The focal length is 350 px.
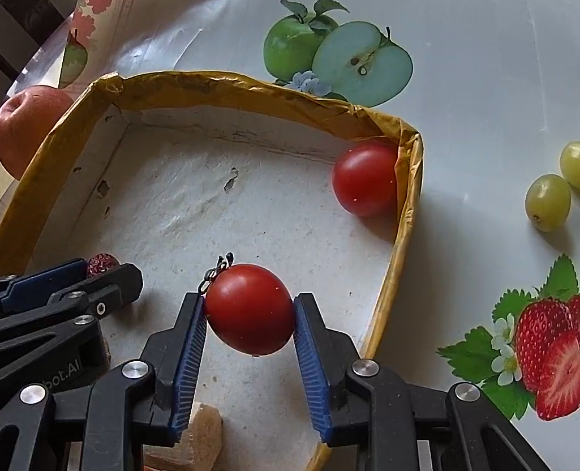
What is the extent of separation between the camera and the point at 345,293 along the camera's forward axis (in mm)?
145

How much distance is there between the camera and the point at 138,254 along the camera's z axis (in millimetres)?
174

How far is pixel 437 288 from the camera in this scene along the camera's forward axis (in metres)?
0.140

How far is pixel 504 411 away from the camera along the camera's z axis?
4.53 inches

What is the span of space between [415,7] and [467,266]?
0.509 feet

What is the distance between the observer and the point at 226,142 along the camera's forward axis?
0.183m

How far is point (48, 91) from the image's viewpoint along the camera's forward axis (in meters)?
0.178

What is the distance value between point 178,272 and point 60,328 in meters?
0.083

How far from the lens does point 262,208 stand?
0.168 m

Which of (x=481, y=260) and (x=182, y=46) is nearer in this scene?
(x=481, y=260)

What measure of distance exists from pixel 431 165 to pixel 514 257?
0.060m

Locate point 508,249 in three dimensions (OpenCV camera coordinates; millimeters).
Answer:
(101, 8, 138)

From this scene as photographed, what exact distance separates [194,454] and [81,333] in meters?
0.062

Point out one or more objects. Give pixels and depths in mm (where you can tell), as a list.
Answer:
- green stem (221, 268)
- fruit-printed plastic cloth (492, 9): 158 mm

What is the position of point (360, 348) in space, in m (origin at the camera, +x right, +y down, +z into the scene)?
(0.029, 0.046, 0.134)

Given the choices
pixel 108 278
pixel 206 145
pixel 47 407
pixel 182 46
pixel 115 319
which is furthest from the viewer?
pixel 182 46

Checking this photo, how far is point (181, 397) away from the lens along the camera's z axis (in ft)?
0.240

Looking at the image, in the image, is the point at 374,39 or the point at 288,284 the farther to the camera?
the point at 374,39
